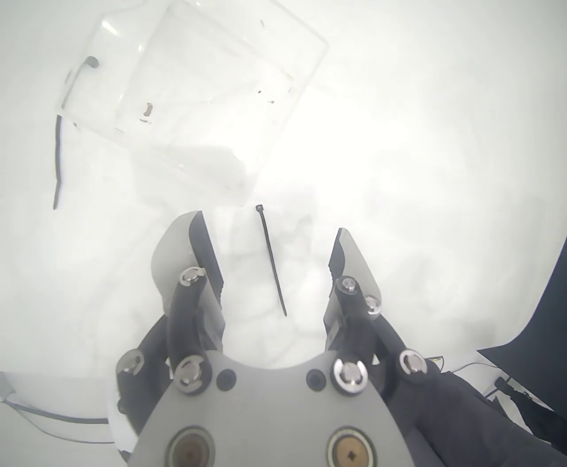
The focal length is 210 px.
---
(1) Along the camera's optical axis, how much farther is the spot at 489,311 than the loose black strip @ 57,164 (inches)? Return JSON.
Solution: {"estimate_in": 5.1}
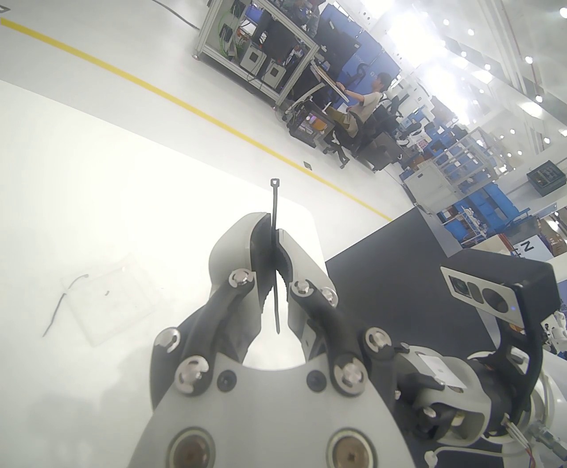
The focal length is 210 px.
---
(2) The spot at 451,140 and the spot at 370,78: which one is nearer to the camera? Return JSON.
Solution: {"estimate": "spot at 370,78"}
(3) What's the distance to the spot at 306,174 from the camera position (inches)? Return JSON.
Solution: {"estimate_in": 97.0}
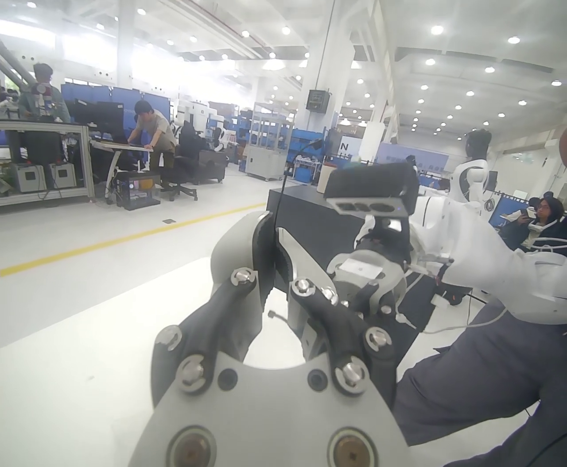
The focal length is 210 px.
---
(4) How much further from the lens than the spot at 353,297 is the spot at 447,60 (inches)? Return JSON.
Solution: {"estimate_in": 178.2}
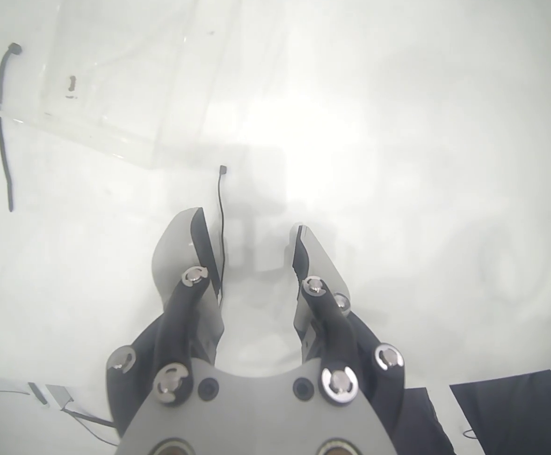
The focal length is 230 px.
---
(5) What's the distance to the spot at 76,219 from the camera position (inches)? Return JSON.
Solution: {"estimate_in": 4.3}
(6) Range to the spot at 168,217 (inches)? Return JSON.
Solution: {"estimate_in": 4.4}
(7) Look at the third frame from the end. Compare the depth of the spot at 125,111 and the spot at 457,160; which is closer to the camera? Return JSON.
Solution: {"estimate": "spot at 125,111"}
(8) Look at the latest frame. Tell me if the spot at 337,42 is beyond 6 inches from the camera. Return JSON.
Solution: {"estimate": false}
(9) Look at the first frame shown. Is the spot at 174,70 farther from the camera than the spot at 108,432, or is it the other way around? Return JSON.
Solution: {"estimate": "spot at 108,432"}
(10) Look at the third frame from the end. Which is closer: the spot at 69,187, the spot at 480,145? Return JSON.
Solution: {"estimate": "spot at 69,187"}
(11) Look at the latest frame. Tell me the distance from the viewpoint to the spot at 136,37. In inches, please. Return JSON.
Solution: {"estimate_in": 3.6}
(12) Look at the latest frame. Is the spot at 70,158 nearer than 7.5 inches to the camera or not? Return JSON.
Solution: {"estimate": true}
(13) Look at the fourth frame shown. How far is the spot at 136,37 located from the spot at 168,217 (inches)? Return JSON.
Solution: {"estimate_in": 3.3}
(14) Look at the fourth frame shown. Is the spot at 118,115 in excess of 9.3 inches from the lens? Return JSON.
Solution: {"estimate": false}
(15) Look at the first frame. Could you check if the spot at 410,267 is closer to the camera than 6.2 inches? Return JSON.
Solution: {"estimate": false}
